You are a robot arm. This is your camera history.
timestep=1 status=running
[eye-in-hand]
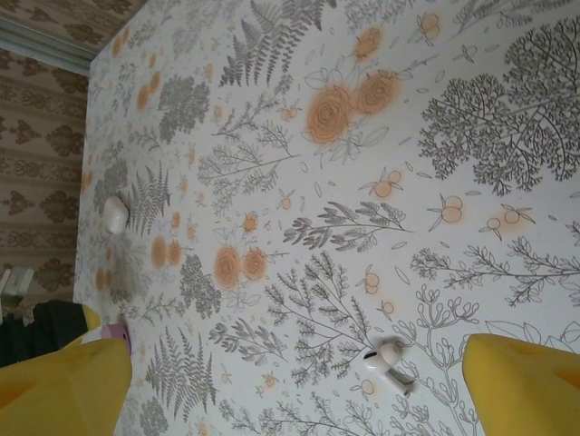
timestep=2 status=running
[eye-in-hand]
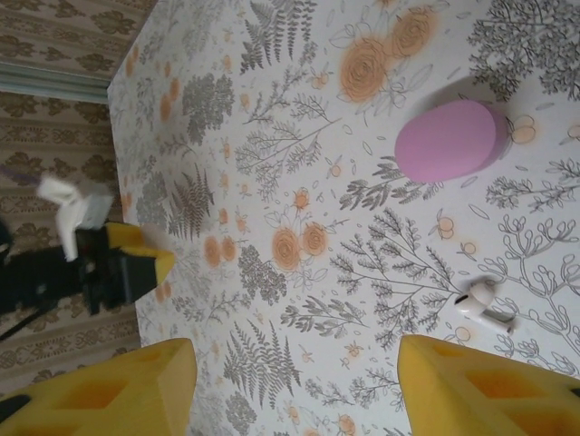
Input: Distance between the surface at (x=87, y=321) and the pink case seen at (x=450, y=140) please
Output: 778 millimeters
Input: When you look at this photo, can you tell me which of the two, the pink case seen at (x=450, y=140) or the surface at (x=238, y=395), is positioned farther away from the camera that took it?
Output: the surface at (x=238, y=395)
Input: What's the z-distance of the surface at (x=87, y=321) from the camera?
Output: 723 millimeters
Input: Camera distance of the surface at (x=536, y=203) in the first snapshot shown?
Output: 174 millimeters
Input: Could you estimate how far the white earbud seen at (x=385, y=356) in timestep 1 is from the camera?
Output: 213 millimeters
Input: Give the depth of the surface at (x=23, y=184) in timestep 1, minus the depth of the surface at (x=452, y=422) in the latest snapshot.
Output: 632 millimeters
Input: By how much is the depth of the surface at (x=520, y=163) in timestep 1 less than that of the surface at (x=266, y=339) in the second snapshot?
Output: 203 millimeters
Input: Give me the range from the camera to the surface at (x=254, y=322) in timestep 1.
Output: 312 millimeters
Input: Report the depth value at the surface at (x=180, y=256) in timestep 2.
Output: 529 millimeters
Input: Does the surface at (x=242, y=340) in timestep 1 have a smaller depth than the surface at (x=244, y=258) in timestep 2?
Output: yes
